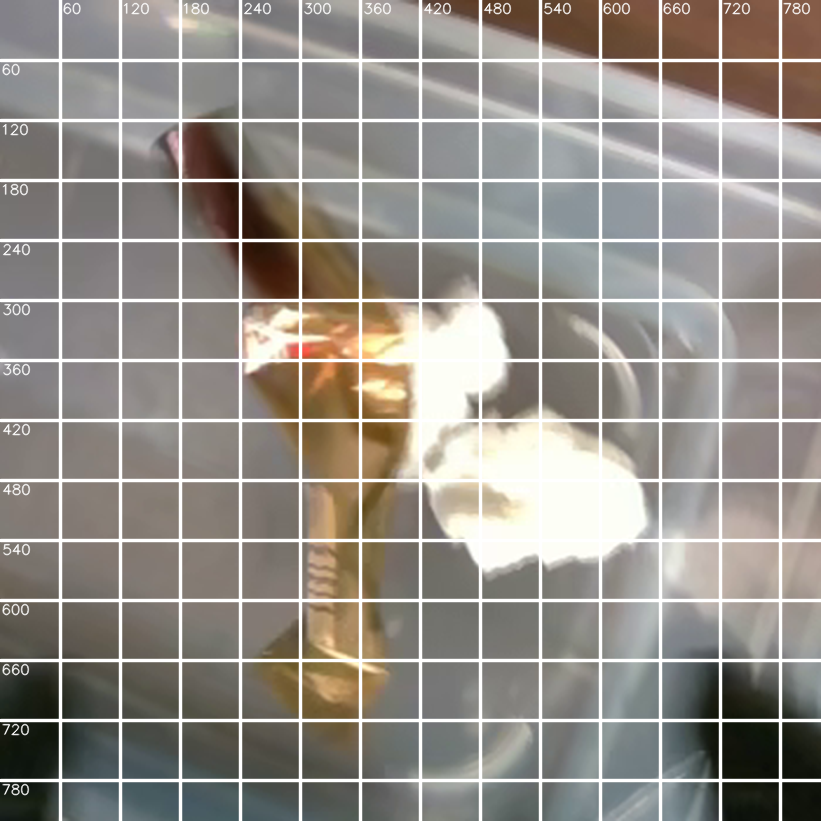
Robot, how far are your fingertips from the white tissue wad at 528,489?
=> ~12.9 centimeters
